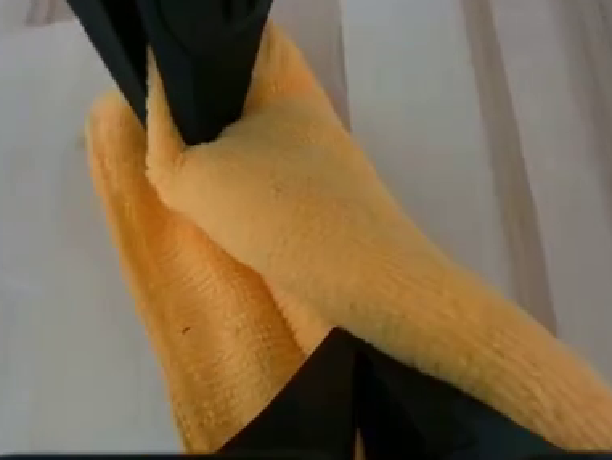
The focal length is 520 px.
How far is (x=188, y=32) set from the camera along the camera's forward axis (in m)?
0.128

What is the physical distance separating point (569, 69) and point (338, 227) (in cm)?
7.9

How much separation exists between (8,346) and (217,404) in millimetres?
65

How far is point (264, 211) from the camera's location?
0.437 feet

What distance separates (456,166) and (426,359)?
56 millimetres

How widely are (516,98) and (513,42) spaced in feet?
0.061

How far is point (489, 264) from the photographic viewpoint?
12.8 centimetres

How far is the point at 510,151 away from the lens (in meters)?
0.138

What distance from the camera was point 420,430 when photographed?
0.063 m

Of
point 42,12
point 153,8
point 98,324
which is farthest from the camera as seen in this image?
point 42,12

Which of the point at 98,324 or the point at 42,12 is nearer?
the point at 98,324

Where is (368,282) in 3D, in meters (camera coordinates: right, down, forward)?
(0.014, 0.012, 0.117)

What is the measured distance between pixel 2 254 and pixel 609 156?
171 mm

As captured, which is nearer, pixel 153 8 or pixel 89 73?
pixel 153 8

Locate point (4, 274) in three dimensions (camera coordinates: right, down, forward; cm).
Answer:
(-8.9, 1.3, 15.1)

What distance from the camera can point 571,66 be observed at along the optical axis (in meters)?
0.144

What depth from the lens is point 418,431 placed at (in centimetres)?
6.3

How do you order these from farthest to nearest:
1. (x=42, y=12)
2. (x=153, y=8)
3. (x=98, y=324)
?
1. (x=42, y=12)
2. (x=98, y=324)
3. (x=153, y=8)

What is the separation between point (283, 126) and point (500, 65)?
6.3cm

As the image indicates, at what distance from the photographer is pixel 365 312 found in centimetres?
11.5

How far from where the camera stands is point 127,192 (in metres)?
0.155

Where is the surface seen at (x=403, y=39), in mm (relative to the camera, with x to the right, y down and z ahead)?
(29, -56, 156)

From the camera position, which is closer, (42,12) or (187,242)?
(187,242)
